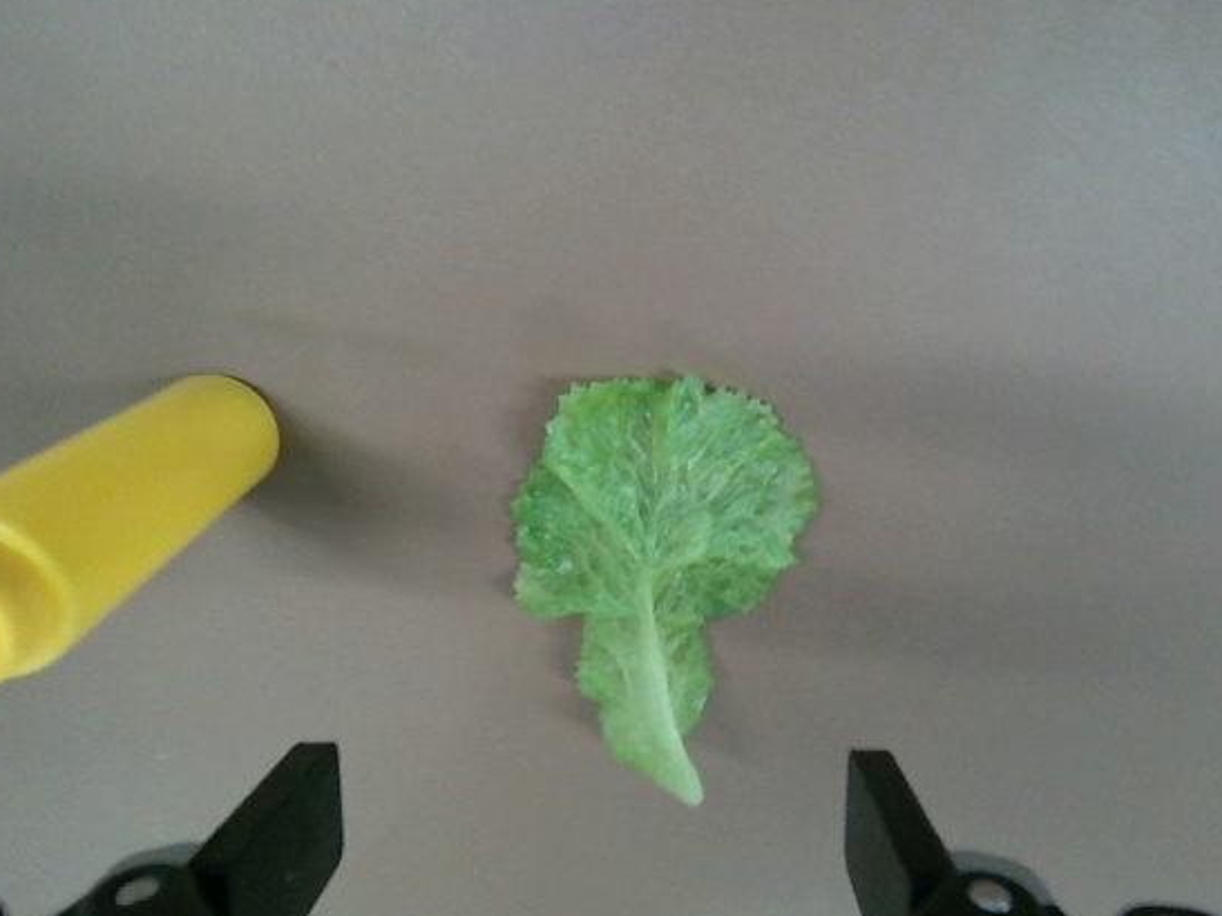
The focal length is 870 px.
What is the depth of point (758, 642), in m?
0.374
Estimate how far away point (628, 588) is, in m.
0.341
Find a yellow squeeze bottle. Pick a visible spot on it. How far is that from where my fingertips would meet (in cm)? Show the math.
Where the fingertips would meet: pixel (601, 768), depth ~ 16.4 cm
Yellow squeeze bottle: pixel (43, 548), depth ~ 21.2 cm
Forward = object depth - fingertip depth = 21.2 - 16.4 = 4.8 cm
Right of the fingertips ~ -14.1 cm
Down from the fingertips ~ -3.6 cm
Distance = sqrt(forward**2 + right**2 + down**2) = sqrt(4.8**2 + (-14.1)**2 + (-3.6)**2) = 15.3 cm
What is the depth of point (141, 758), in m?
0.390
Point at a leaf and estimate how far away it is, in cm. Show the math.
Location: (664, 503)
Edges: (589, 695), (712, 388)
Size in pixels = sqrt((712 - 589)**2 + (695 - 388)**2) = 331 px
Actual size ~ 13.6 cm
Depth = focal length * actual size / size in pixels = 870 * 13.6 / 331 = 35.7 cm
